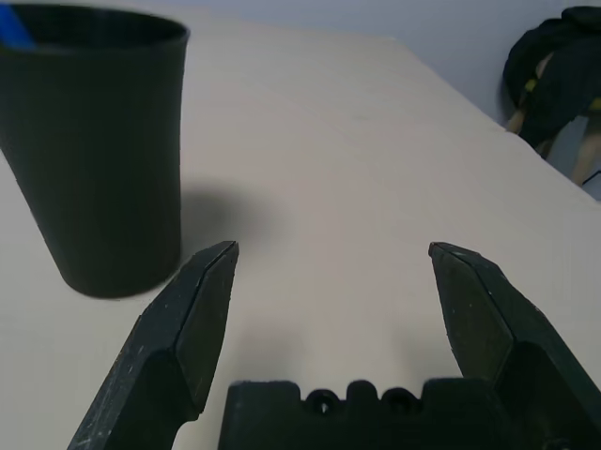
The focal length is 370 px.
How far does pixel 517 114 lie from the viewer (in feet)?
4.50

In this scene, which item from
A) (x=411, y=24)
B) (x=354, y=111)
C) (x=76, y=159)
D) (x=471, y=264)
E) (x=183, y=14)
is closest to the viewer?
(x=471, y=264)

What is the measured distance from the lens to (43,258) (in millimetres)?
191

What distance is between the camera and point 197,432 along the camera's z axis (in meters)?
0.13

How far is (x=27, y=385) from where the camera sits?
0.14m

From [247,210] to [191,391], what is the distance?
0.17 metres

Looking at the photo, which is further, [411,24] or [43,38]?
[411,24]

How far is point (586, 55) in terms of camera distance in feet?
3.47

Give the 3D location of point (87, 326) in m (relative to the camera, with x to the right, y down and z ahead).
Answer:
(-0.094, 0.047, 0.162)

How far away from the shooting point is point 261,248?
0.22 metres

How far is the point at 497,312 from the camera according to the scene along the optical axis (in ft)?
0.28

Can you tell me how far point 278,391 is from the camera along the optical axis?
6.2 cm

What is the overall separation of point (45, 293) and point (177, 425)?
13.0cm

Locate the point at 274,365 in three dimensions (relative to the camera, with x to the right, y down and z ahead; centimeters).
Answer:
(-1.0, 6.2, 15.9)

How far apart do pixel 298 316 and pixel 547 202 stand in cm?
25.9

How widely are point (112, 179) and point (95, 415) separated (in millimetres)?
99

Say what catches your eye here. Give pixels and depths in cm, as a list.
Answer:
- black cup [89,141]: 12.6 cm

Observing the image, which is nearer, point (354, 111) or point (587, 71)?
point (354, 111)
